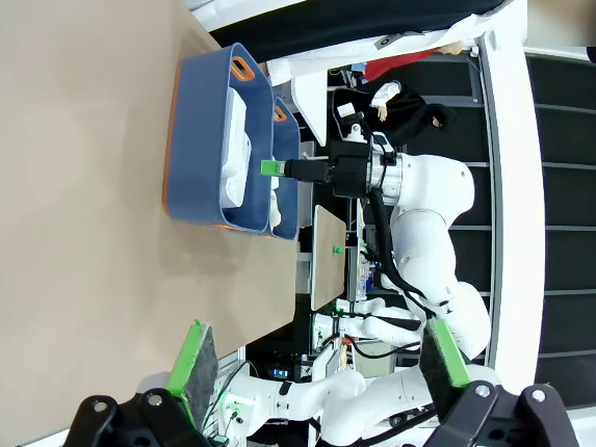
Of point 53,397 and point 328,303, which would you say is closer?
point 53,397

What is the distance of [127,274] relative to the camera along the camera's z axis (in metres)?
0.429

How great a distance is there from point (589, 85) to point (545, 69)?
627 mm

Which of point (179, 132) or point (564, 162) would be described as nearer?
point (179, 132)

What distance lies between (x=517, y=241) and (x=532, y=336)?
1.059 meters

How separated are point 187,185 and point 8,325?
0.975ft

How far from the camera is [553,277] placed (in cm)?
341.2

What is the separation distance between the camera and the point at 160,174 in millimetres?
503

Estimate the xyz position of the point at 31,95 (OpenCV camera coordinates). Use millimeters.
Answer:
(-250, -121, 277)

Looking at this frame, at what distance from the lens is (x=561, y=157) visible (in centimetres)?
344.1

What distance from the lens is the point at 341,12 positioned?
0.710 m

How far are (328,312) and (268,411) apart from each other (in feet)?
4.123

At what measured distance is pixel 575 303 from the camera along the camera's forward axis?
332.2 centimetres

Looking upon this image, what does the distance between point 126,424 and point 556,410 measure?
0.401ft

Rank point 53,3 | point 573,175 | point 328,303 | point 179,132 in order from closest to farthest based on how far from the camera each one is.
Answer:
1. point 53,3
2. point 179,132
3. point 328,303
4. point 573,175

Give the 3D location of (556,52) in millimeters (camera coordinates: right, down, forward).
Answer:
(3110, -2076, 3449)

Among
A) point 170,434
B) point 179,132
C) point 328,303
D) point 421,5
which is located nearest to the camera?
point 170,434

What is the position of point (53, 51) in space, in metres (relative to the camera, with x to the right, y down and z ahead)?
(-0.246, -0.173, 0.295)

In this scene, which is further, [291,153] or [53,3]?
[291,153]

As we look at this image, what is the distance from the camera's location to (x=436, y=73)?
12.651 ft

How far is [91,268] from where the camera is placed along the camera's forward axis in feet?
1.203

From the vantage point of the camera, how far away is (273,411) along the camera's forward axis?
3.065ft

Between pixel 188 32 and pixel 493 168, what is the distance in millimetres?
3805
